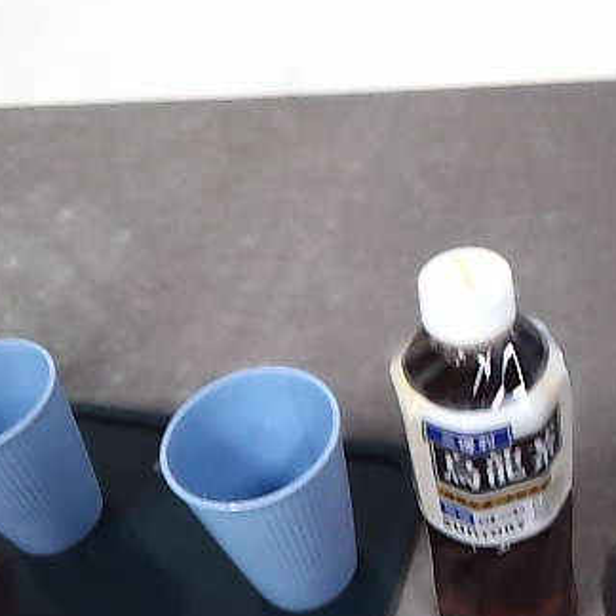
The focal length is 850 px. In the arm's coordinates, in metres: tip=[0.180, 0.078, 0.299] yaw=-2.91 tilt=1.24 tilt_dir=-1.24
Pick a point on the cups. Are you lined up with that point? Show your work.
Cups: pixel (6, 442)
Where the gripper would land if lowered vertically: below the picture
Offset right in the picture ≈ -0.193 m
Offset up in the picture ≈ 0.214 m
Picture right, in the arm's axes = (cos(yaw), sin(yaw)) = (cos(-2.91), sin(-2.91)) = (-0.973, -0.230)
Picture up, in the arm's axes = (-sin(yaw), cos(yaw)) = (0.230, -0.973)
Move = offset right × picture right + offset up × picture up = -0.193 × (-0.973, -0.230) + 0.214 × (0.230, -0.973) = (0.237, -0.164) m
Target = tip + move = (0.180, 0.078) + (0.237, -0.164) = (0.417, -0.086) m
Length of the move = √(0.237² + (-0.164)²) = 0.288 m
Lined up (within 0.02 m)? 0.288 ≥ 0.02, so no
